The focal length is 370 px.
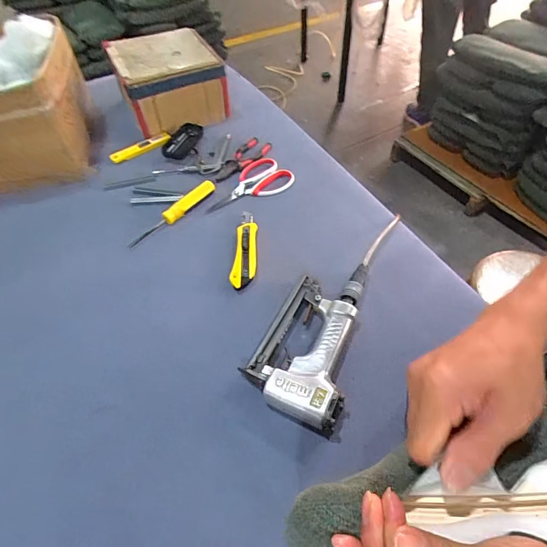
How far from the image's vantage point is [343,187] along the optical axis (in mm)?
724

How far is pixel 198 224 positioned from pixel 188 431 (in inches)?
14.03

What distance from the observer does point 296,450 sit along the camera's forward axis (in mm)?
438

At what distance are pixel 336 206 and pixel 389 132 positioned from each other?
1.755 m

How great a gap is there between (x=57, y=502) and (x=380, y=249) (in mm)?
546

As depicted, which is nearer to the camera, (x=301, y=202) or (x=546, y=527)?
(x=546, y=527)

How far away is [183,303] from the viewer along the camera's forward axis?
0.569 meters

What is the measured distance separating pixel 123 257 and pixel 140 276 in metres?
0.057

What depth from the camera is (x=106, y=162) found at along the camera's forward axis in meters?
0.782

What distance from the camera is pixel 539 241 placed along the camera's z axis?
1514 mm

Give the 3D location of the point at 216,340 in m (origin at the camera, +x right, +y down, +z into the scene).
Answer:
(-0.081, 0.096, 0.531)

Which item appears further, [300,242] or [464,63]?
[464,63]

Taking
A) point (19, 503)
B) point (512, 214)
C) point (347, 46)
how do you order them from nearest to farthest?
point (19, 503) → point (512, 214) → point (347, 46)

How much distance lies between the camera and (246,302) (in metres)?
0.566

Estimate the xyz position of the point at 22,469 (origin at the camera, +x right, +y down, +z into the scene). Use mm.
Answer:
(-296, 230, 437)

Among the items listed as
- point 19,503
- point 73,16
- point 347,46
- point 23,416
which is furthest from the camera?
point 347,46

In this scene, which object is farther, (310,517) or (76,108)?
(76,108)

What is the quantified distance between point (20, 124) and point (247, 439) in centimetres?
63.5

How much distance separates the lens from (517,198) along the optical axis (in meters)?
1.595

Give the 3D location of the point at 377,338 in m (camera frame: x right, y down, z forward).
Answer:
(0.151, 0.094, 0.538)

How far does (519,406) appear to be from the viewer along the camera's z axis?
22.6 cm

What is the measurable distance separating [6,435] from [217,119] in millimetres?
724

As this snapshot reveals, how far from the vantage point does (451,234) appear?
1.658 m
